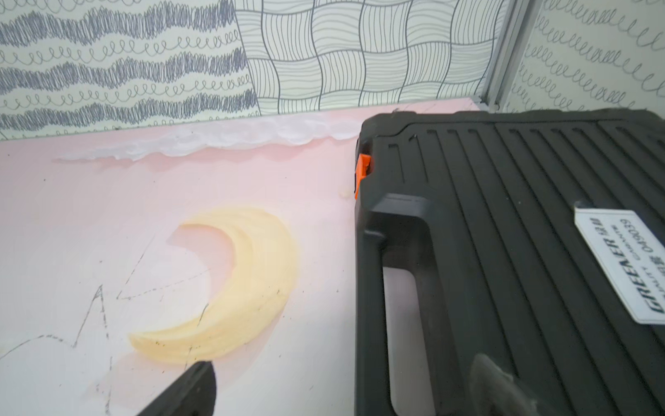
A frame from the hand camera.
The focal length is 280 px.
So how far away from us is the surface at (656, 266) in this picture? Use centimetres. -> about 14.3 cm
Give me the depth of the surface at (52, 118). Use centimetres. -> about 45.8 cm
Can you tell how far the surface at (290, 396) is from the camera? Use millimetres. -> about 182 mm
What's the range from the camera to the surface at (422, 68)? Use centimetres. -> about 45.1 cm
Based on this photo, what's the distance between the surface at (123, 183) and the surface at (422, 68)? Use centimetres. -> about 45.2 cm
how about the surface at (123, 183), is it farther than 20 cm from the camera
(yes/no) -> yes
